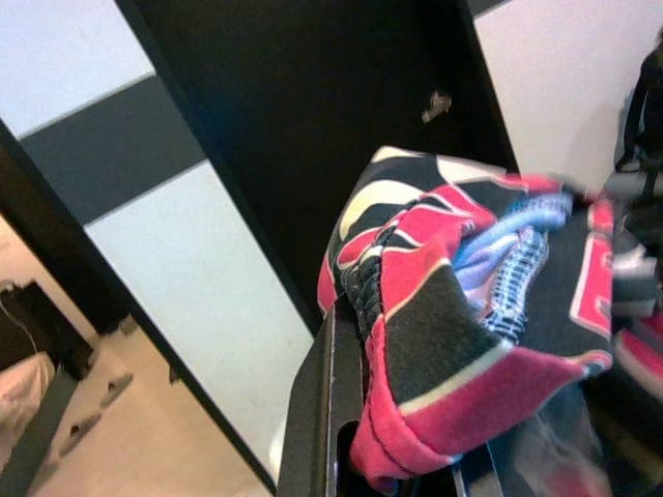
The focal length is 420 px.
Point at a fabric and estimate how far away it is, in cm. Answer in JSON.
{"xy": [452, 383], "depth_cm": 5.9}
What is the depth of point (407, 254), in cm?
7.5
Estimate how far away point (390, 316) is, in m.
0.07
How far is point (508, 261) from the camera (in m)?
0.08
